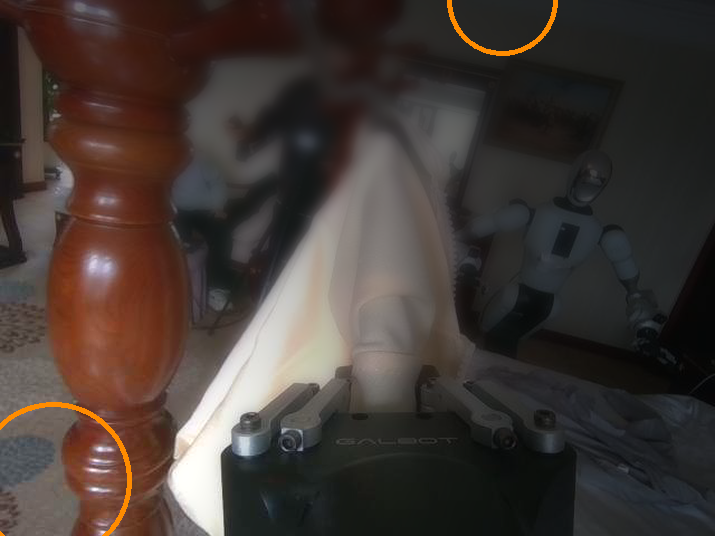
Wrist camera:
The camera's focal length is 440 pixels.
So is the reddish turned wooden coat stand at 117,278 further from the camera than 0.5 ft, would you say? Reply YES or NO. YES.
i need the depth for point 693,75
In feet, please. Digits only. 9.7
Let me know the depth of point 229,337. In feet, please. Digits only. 8.5
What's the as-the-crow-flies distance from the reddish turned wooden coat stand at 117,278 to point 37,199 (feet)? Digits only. 16.3
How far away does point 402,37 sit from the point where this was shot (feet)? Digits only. 10.3
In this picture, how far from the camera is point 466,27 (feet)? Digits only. 10.0
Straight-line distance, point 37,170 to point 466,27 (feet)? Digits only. 13.6
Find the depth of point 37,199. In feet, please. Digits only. 13.7
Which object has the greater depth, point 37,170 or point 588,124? point 37,170
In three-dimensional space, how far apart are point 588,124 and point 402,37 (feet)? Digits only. 4.8
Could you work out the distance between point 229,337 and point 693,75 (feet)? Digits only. 11.4
